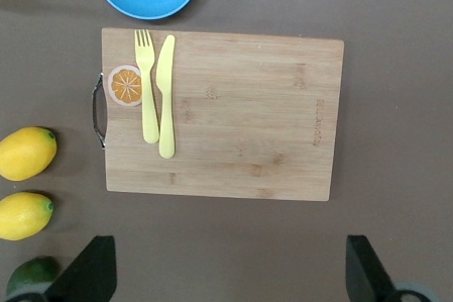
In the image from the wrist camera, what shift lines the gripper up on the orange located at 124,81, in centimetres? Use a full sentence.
Lining up the fingers on the orange located at 124,81 means moving them 17.2 centimeters left and 5.0 centimeters up.
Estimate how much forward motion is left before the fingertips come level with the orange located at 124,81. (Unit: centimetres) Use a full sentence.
The gripper's remaining advance to be level with the orange located at 124,81 is 37.8 centimeters.
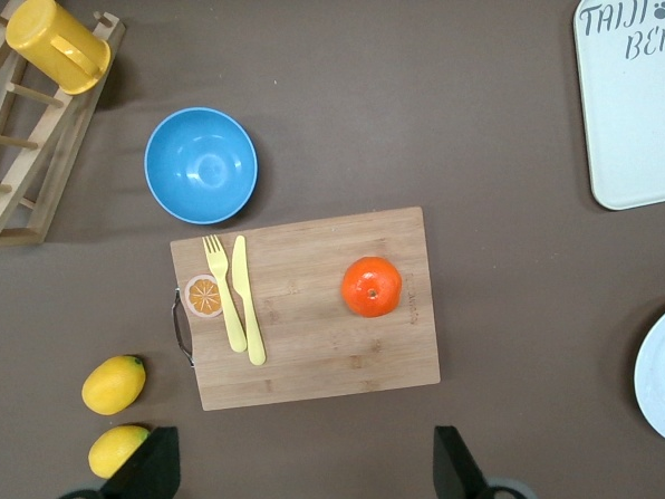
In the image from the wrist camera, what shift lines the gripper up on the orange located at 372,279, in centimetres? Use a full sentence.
Lining up the fingers on the orange located at 372,279 means moving them 5.3 centimeters right and 2.4 centimeters up.
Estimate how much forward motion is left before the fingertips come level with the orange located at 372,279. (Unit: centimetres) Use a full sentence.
The gripper's remaining advance to be level with the orange located at 372,279 is 34.4 centimeters.
